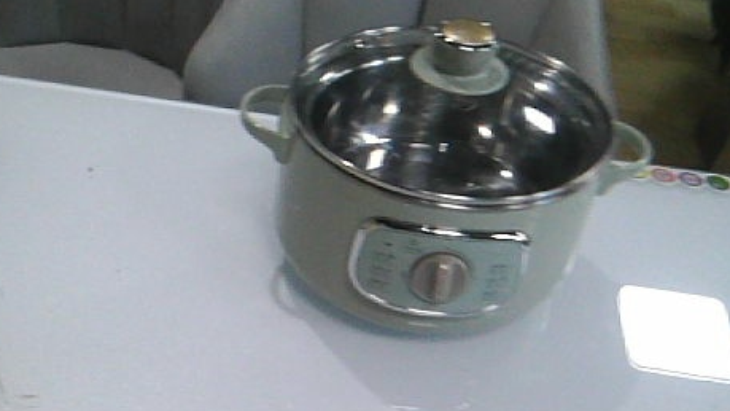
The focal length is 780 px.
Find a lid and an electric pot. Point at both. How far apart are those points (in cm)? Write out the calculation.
Lid: at (517, 112), depth ≈ 55.6 cm
Electric pot: at (471, 242), depth ≈ 51.4 cm
Offset in the image plane ≈ 10.3 cm
Depth offset = 55.6 - 51.4 = 4.2 cm
Straight-line distance = sqrt(offset in the image plane^2 + depth offset^2) = sqrt(10.3^2 + 4.2^2) = 11.1 cm
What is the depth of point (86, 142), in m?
0.753
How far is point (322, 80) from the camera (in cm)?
58.1
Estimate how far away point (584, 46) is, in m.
0.815
